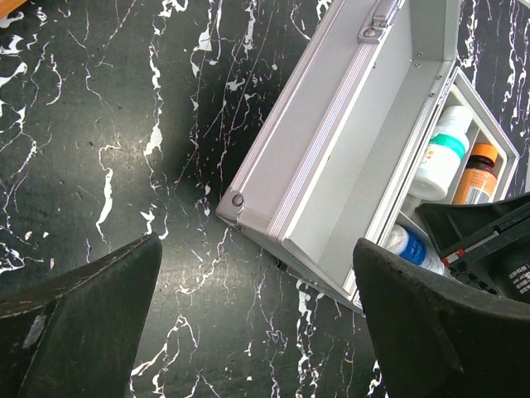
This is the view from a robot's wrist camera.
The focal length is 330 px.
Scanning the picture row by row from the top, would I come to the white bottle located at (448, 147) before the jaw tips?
Yes.
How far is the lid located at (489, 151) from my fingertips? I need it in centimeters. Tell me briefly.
Close to 35.2 cm.
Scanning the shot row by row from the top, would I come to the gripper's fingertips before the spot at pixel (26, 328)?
Yes.
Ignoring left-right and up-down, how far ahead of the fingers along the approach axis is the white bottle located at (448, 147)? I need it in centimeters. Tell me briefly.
Roughly 16.1 cm ahead of the tips.
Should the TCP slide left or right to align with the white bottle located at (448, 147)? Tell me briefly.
Should be right.
